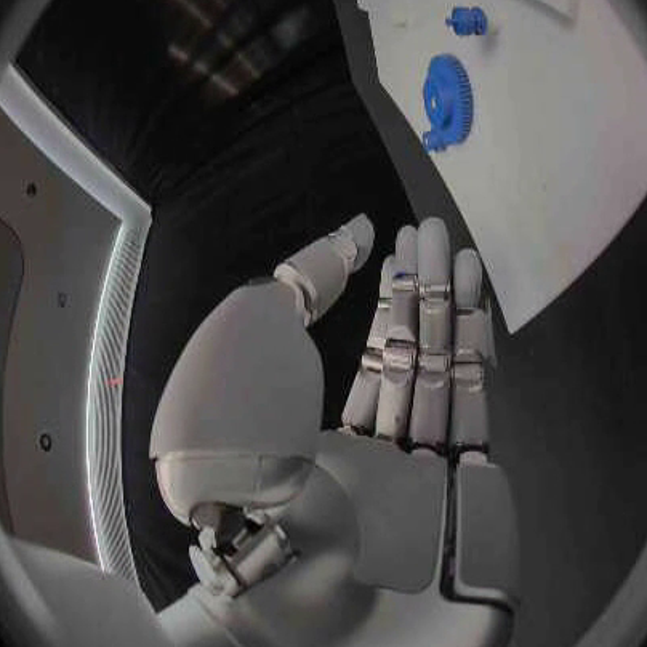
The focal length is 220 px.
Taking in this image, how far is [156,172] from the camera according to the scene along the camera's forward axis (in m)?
1.175

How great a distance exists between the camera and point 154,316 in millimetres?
1068

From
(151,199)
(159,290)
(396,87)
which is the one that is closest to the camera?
(396,87)

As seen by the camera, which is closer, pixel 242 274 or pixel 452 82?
pixel 452 82

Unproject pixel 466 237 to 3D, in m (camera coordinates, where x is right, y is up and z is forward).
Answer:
(0.153, 0.072, 0.196)

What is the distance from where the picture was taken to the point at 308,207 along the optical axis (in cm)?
90.2

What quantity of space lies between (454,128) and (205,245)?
1.190 m

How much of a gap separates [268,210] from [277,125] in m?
0.553

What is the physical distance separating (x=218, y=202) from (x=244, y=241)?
35.4 cm

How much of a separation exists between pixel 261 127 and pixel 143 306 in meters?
1.183

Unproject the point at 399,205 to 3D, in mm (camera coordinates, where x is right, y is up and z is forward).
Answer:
(300, 372, 788)

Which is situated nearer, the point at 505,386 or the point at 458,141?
the point at 458,141

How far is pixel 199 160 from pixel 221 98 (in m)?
0.413

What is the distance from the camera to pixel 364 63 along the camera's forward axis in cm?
32.1

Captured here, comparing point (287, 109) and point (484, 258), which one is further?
point (287, 109)

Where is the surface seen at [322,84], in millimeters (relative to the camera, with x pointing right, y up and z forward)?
(-18, 1185, 1043)

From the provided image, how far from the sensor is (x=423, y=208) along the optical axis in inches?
11.98

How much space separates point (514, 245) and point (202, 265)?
1195 millimetres

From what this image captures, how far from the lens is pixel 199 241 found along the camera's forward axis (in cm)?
107.0

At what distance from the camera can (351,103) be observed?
0.989m

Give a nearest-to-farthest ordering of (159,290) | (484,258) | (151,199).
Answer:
(484,258) < (159,290) < (151,199)

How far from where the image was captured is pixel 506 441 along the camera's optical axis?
7.44 inches

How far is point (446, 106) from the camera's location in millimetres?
118
